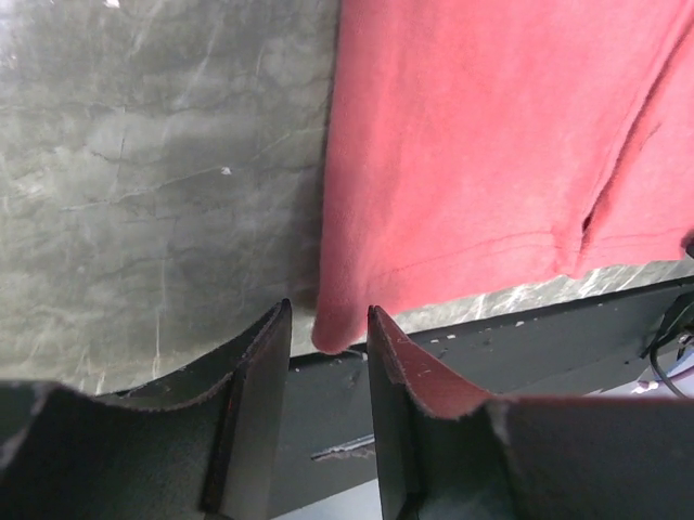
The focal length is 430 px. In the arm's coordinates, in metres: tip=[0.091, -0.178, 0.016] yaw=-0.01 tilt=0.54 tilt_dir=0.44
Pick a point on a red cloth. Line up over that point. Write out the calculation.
Red cloth: at (500, 127)
Where the gripper would land: (328, 313)
Error right in the picture ≈ 0.068 m
Error up in the picture ≈ 0.054 m
Picture right, in the arm's axes = (cos(yaw), sin(yaw)) = (cos(-0.01), sin(-0.01)) = (1.000, -0.010)
Picture up, in the arm's axes = (-sin(yaw), cos(yaw)) = (0.010, 1.000)
Move = error right × picture right + error up × picture up = 0.068 × (1.000, -0.010) + 0.054 × (0.010, 1.000) = (0.069, 0.053) m
New position = tip + move = (0.091, -0.178) + (0.069, 0.053) = (0.160, -0.125) m
Length of the move = √(0.069² + 0.053²) = 0.087 m
Already lined up (within 0.02 m)? 0.087 ≥ 0.02, so no
